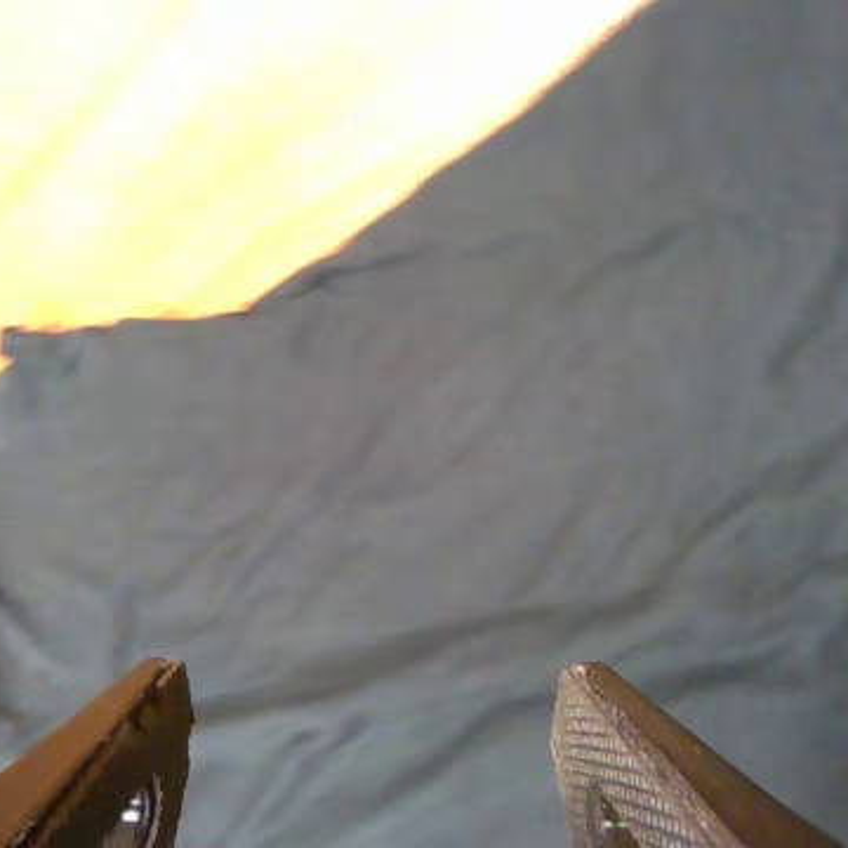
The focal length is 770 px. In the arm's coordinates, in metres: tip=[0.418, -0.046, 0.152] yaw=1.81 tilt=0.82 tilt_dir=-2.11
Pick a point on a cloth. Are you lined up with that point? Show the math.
Cloth: at (672, 420)
Spot straight below the gripper: (706, 591)
Gap right in the image: about -0.009 m
Gap up in the image: about 0.049 m
Image right, in the arm's axes = (cos(yaw), sin(yaw)) = (cos(1.81), sin(1.81)) = (-0.237, 0.972)
Image up, in the arm's axes = (-sin(yaw), cos(yaw)) = (-0.972, -0.237)
Move = gap right * image right + gap up * image up = -0.009 * (-0.237, 0.972) + 0.049 * (-0.972, -0.237) = (-0.045, -0.020) m
Goal = tip + move = (0.418, -0.046) + (-0.045, -0.020) = (0.373, -0.066) m
Length of the move = sqrt((-0.045)^2 + (-0.020)^2) = 0.049 m
Lined up (within 0.02 m)? 0.049 >= 0.02, so no
